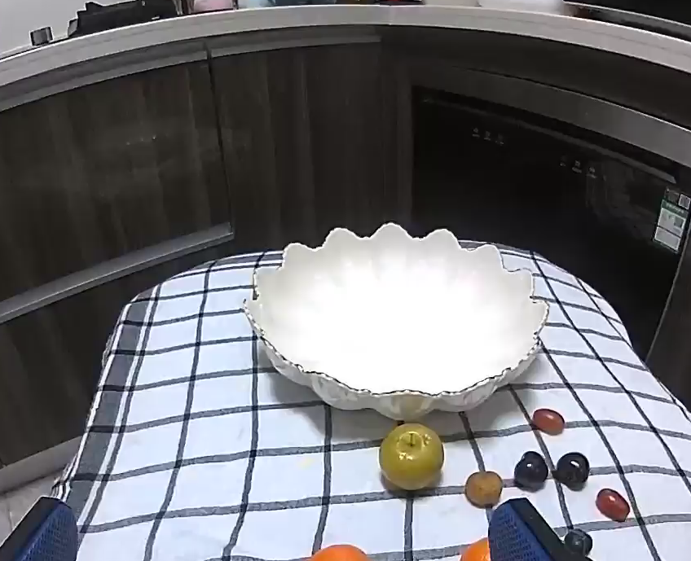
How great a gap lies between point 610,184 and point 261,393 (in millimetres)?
588

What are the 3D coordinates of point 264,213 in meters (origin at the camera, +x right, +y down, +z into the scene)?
(-0.151, -0.129, 0.942)

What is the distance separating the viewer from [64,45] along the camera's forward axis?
0.587 metres

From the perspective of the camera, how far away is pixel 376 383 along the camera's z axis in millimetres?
445

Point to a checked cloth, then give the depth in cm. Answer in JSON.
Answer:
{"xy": [206, 457], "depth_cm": 36.9}

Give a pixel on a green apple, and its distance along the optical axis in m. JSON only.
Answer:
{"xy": [411, 454], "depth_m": 0.330}

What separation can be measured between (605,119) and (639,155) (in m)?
0.072

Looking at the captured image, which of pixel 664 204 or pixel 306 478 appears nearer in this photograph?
pixel 306 478

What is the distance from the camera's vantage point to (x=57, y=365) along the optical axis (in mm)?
792

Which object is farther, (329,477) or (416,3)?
(416,3)

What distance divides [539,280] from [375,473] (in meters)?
0.361

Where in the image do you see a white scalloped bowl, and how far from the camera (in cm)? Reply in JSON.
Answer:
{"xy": [393, 317], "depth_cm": 53.7}

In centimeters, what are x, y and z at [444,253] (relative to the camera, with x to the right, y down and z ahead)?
(11.3, -3.2, 56.6)

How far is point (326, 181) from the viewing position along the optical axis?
0.992 m

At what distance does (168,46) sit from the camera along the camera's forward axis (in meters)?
0.704

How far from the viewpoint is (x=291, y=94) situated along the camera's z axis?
0.867 m

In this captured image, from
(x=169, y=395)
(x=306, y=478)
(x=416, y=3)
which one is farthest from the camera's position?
(x=416, y=3)

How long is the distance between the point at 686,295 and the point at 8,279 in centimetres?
104.5

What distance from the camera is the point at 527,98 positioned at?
2.438 ft

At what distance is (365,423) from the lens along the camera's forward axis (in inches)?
16.00
